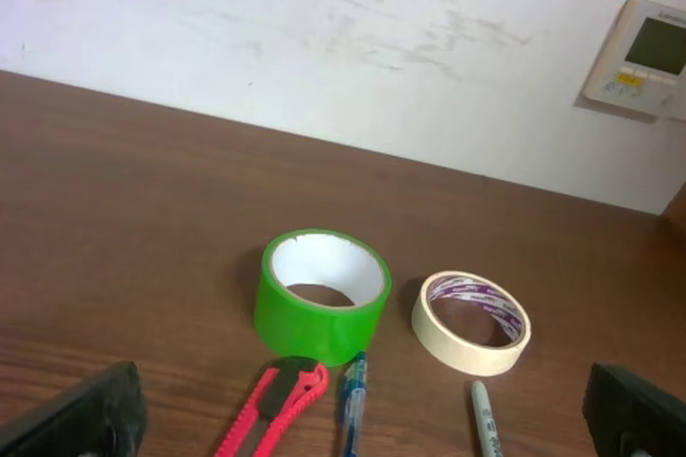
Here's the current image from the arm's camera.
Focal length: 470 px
From the fingertips, the distance to the red plastic utility knife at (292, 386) comes to 20 centimetres.
I need to move sideways to line up with the white tape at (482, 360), and the move is 8 centimetres right.
In the pointing direction, the distance still to close between the jaws and the white tape is 19 centimetres.
